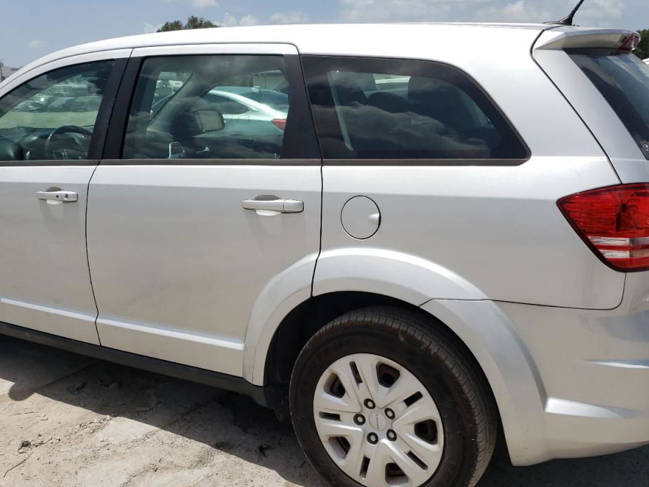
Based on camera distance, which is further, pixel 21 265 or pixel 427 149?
pixel 21 265

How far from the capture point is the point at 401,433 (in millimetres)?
2657

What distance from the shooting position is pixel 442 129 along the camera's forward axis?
2.58 m

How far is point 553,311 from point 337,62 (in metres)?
1.23

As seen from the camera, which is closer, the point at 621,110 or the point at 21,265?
the point at 621,110

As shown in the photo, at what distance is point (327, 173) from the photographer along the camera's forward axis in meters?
2.72

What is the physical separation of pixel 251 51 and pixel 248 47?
4 cm

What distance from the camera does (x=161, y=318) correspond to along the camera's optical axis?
323 cm

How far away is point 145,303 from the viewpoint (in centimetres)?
325

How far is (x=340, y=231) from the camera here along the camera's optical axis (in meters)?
2.67

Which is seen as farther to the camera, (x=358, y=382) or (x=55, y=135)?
(x=55, y=135)

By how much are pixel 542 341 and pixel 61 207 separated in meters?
2.25

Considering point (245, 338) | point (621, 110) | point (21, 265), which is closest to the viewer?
point (621, 110)

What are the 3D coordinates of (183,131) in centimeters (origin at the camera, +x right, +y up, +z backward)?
(-62, 50, -319)

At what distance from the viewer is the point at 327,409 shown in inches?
110

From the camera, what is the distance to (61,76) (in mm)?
3638

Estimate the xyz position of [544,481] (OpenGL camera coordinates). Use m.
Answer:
(0.92, -1.00, -3.11)

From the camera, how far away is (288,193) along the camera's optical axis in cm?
277

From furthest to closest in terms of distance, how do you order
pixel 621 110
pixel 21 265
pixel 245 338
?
pixel 21 265
pixel 245 338
pixel 621 110

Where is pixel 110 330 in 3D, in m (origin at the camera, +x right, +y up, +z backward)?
(-1.01, -0.41, -3.41)

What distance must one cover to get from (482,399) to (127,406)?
6.67 ft

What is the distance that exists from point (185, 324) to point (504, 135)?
5.16ft

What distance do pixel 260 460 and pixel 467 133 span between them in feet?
5.64
